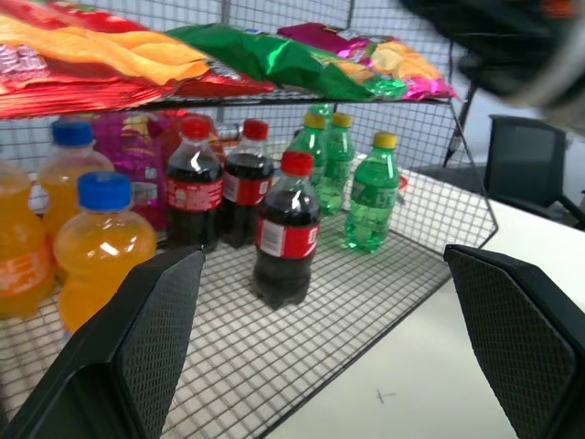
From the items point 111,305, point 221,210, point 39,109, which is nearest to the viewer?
point 111,305

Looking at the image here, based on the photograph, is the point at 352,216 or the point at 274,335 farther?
the point at 352,216

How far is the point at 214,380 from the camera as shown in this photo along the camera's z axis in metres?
0.271

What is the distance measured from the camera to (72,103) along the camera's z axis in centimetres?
13.2

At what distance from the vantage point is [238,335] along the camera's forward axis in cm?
31.7

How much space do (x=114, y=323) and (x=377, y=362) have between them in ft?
0.942

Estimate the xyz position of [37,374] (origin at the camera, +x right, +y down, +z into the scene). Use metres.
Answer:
(-0.183, 0.109, 0.253)

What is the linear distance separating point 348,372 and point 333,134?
0.323 metres

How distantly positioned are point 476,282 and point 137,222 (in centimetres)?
19.4

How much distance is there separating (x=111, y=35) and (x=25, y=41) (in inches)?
2.12

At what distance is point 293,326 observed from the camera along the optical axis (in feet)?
1.104

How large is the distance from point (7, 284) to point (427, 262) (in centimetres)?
44.5

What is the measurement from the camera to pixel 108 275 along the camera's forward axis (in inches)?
8.24

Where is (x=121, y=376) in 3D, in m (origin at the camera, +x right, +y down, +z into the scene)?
(-0.028, 0.025, 0.058)

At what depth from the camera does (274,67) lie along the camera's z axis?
260mm

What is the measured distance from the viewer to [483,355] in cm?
8.4

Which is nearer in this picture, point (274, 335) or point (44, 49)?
point (44, 49)

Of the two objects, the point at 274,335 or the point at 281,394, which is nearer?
the point at 281,394

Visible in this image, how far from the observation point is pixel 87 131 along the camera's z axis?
0.287 meters

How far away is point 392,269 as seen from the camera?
0.449m

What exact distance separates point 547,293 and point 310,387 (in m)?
0.241

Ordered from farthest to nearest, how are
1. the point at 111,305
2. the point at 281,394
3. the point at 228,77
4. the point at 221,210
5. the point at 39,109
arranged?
the point at 221,210, the point at 281,394, the point at 228,77, the point at 39,109, the point at 111,305

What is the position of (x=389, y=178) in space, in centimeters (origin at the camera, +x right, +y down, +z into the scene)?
(11.7, -5.3, 43.4)
